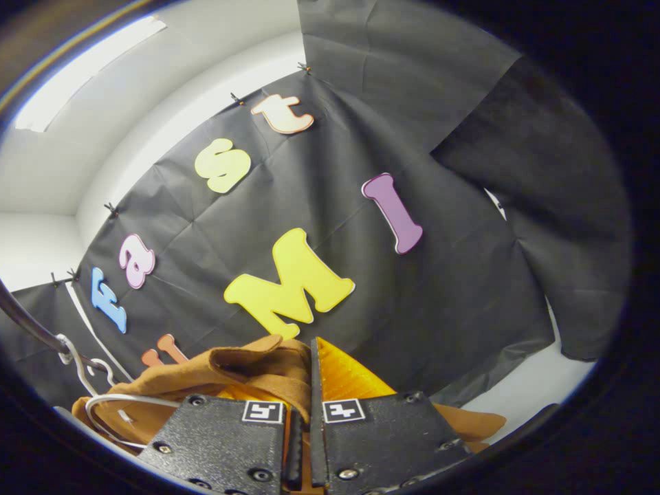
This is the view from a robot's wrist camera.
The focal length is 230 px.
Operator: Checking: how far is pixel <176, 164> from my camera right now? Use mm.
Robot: 702 millimeters
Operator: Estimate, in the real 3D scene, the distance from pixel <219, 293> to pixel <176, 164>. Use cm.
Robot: 64.5 centimeters
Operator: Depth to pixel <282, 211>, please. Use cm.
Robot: 71.0 centimeters
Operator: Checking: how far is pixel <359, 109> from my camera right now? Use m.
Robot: 0.770 meters
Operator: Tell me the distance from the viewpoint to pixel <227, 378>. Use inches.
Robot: 3.2 inches
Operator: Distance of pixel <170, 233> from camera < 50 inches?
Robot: yes
